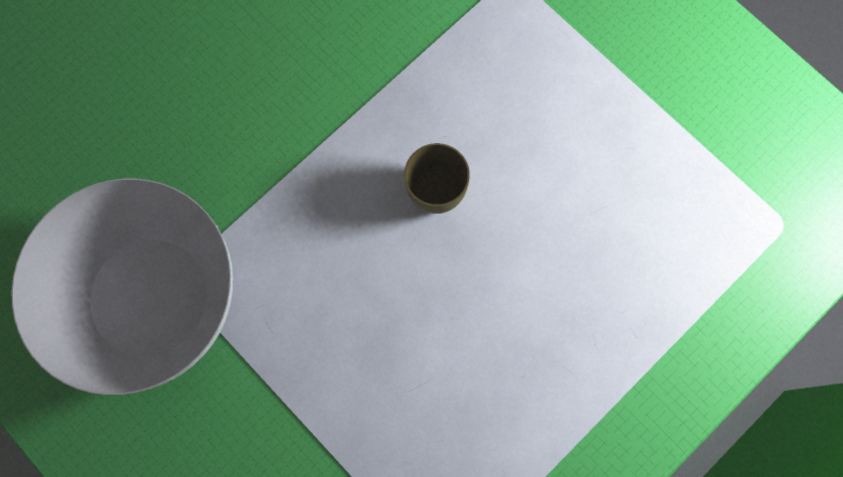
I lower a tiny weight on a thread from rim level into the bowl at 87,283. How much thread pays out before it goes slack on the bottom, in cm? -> 7
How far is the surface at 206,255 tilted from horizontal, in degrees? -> 49
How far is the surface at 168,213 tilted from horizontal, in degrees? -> 56
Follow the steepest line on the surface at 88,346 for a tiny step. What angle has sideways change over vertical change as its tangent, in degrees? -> 41
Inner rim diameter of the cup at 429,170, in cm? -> 5
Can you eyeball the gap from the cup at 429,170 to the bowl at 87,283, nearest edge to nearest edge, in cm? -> 15
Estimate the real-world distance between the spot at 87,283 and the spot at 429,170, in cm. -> 31
